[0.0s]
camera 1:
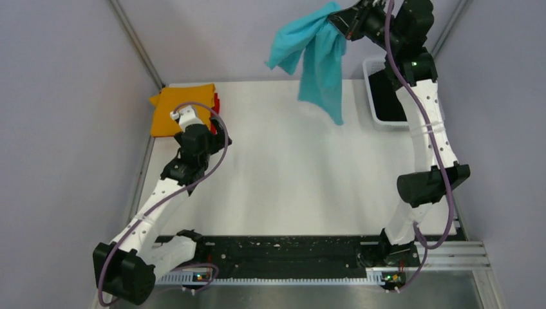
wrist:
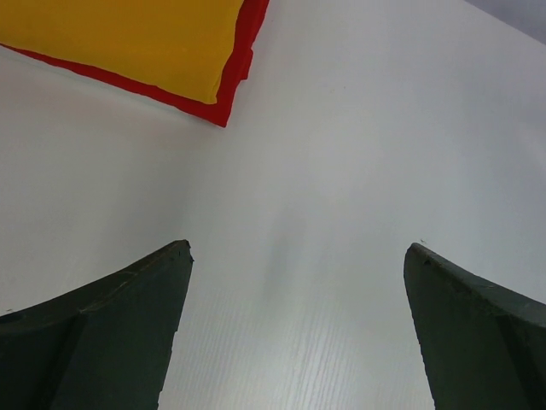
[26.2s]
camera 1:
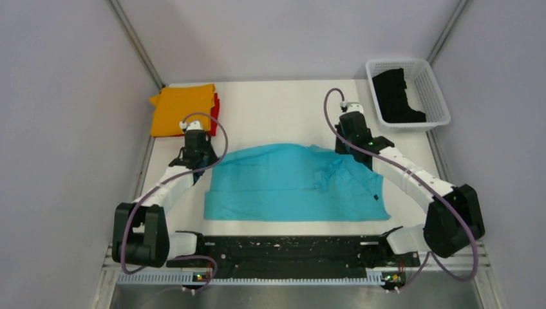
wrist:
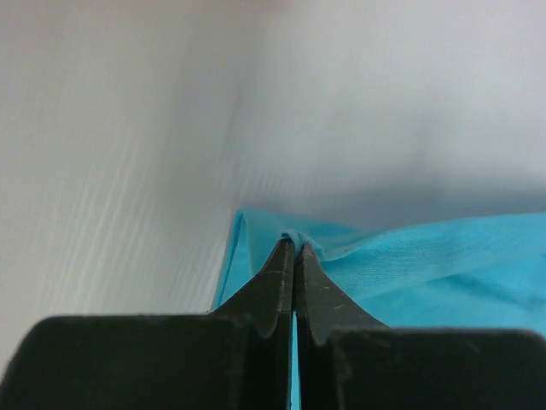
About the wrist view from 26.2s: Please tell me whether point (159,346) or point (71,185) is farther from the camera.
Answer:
Point (71,185)
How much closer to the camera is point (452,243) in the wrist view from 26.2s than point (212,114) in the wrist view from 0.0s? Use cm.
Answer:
10.8cm
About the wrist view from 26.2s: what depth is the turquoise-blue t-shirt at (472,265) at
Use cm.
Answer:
22.9cm
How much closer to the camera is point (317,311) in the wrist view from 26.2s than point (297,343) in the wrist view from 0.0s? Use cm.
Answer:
24.8cm
